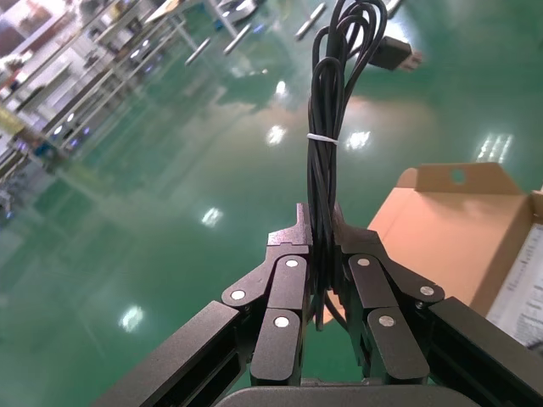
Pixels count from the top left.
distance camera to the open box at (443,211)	524mm
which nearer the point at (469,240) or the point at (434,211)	the point at (469,240)
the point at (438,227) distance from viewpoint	511mm
